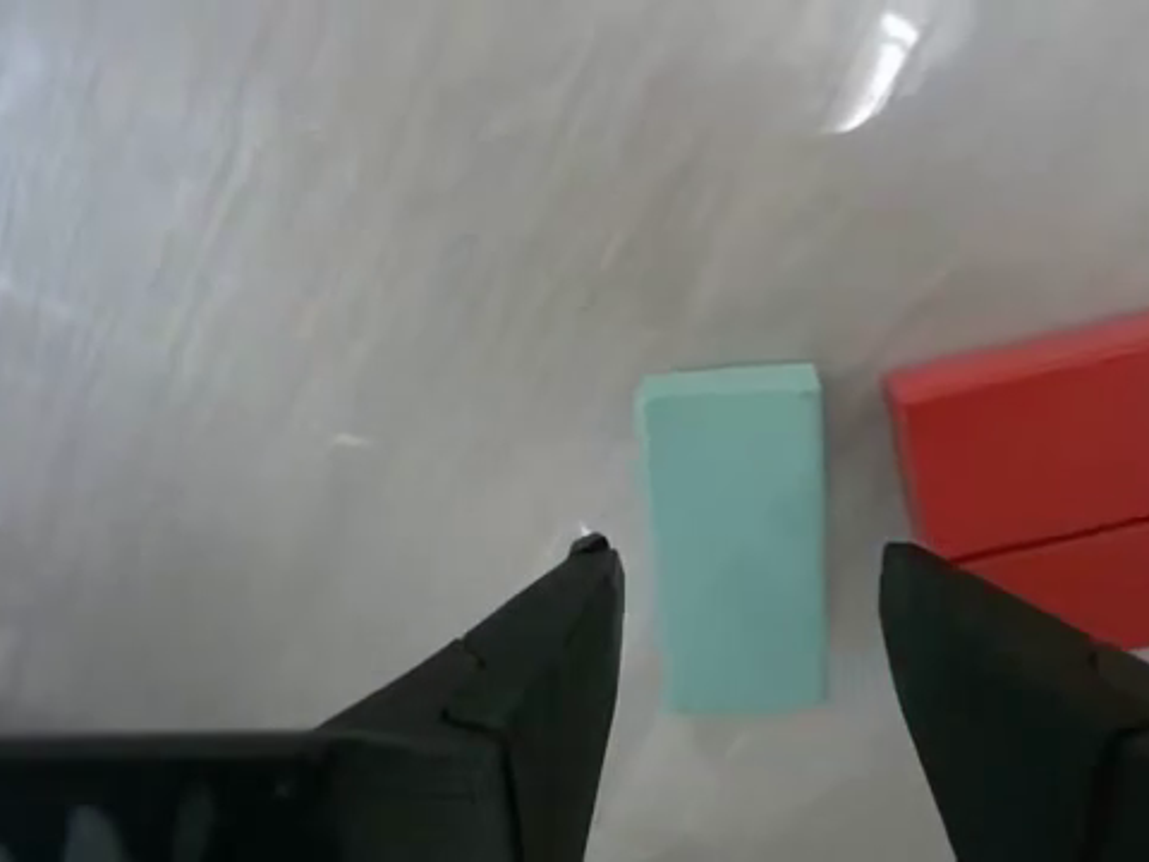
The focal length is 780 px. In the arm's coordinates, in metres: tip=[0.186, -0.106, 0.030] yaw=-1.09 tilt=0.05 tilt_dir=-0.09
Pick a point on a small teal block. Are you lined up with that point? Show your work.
Small teal block: pixel (728, 420)
Spot straight below the gripper: (742, 514)
Error right in the image ≈ -0.002 m
Error up in the image ≈ 0.016 m
Image right, in the arm's axes = (cos(yaw), sin(yaw)) = (cos(-1.09), sin(-1.09)) = (0.462, -0.887)
Image up, in the arm's axes = (-sin(yaw), cos(yaw)) = (0.887, 0.462)
Move = error right × image right + error up × image up = -0.002 × (0.462, -0.887) + 0.016 × (0.887, 0.462) = (0.013, 0.009) m
Goal = tip + move = (0.186, -0.106) + (0.013, 0.009) = (0.199, -0.097) m
Length of the move = √(0.013² + 0.009²) = 0.016 m
Lined up (within 0.02 m)? 0.016 < 0.02, so yes
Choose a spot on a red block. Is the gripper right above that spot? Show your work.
Red block: pixel (1085, 429)
Spot straight below the gripper: (742, 514)
Error right in the image ≈ 0.056 m
Error up in the image ≈ 0.014 m
Image right, in the arm's axes = (cos(yaw), sin(yaw)) = (cos(-1.09), sin(-1.09)) = (0.462, -0.887)
Image up, in the arm's axes = (-sin(yaw), cos(yaw)) = (0.887, 0.462)
Move = error right × image right + error up × image up = 0.056 × (0.462, -0.887) + 0.014 × (0.887, 0.462) = (0.038, -0.043) m
Goal = tip + move = (0.186, -0.106) + (0.038, -0.043) = (0.224, -0.149) m
Length of the move = √(0.038² + (-0.043)²) = 0.057 m
Lined up (within 0.02 m)? 0.057 ≥ 0.02, so no
